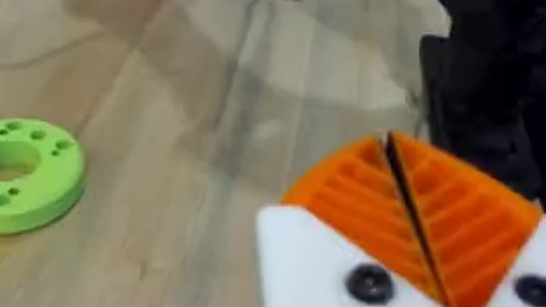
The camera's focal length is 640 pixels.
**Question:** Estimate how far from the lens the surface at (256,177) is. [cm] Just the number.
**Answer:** 42.2

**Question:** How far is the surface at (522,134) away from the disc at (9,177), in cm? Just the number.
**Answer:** 35.9

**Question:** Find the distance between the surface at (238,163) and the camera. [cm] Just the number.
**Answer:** 43.0

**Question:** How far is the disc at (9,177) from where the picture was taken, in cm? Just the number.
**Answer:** 38.8

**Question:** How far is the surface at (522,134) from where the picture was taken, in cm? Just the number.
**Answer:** 48.3

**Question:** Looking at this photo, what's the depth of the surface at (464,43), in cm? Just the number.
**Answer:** 46.4

